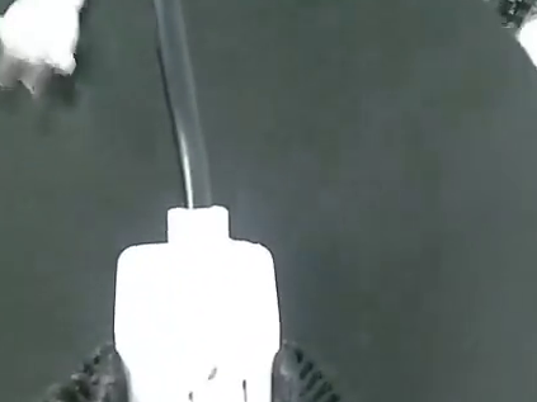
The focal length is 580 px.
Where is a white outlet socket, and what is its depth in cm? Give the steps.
Pixel: (197, 311)
Edge pixels: (122, 359), (278, 350)
Span in the image = sqrt((278 - 122)^2 + (359 - 350)^2) = 156 px
Actual span ≈ 3.4 cm
Distance from the camera = focal length * actual span / span in the image = 580 * 3.4 / 156 = 12.6 cm
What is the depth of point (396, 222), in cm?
26.2
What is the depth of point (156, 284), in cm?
12.3
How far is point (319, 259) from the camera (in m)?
0.249
